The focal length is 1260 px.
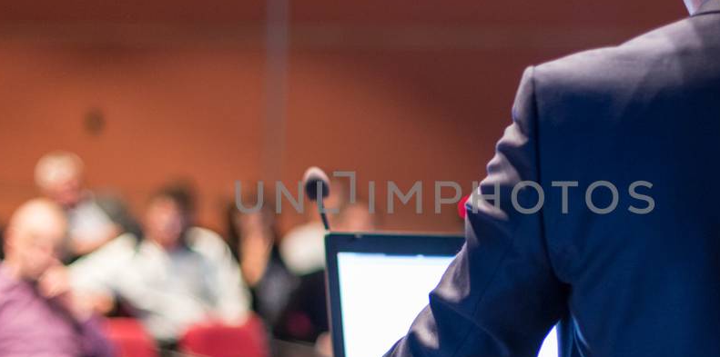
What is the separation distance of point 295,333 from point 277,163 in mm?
1821

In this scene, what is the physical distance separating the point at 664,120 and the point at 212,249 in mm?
5383

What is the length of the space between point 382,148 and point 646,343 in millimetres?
5995

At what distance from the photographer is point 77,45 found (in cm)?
818

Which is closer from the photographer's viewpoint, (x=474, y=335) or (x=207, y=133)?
(x=474, y=335)

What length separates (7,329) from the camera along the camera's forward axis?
15.0 feet

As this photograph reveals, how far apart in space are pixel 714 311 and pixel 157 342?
4699 millimetres

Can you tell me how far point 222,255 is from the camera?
638cm

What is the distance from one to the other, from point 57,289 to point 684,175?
156 inches

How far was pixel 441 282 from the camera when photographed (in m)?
1.13

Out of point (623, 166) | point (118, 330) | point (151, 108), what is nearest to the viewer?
point (623, 166)

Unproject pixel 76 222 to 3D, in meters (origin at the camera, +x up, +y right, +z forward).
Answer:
(-0.24, -1.52, 6.88)

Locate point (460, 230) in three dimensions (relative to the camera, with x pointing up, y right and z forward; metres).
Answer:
(-0.28, 0.54, 6.72)

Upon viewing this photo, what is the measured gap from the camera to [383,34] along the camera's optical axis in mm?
7086

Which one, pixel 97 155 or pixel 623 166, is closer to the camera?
pixel 623 166

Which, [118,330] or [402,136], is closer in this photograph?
[118,330]

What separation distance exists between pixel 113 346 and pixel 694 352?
4118mm

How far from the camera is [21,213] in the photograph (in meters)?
4.81

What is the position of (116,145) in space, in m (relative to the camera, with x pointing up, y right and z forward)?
(0.20, -1.51, 7.94)

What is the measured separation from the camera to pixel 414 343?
1.14 m

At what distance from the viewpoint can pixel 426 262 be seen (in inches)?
75.9

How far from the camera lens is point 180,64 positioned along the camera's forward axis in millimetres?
7783

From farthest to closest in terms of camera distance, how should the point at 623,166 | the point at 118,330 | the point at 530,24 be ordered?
the point at 530,24 → the point at 118,330 → the point at 623,166
